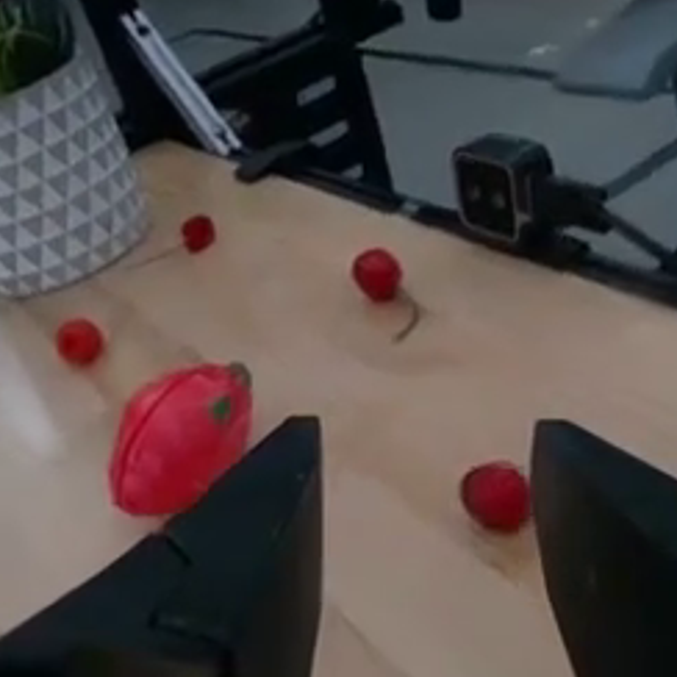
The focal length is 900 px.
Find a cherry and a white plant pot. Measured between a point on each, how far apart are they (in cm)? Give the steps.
Cherry: at (492, 486), depth ~ 30.9 cm
White plant pot: at (23, 173), depth ~ 54.8 cm
Difference across the image ~ 28.7 cm
Depth difference = 54.8 - 30.9 = 23.9 cm
Distance = sqrt(difference across the image**2 + depth difference**2) = sqrt(28.7**2 + 23.9**2) = 37.3 cm
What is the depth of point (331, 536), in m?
0.330
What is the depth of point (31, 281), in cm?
58.5
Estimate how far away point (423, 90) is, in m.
3.168
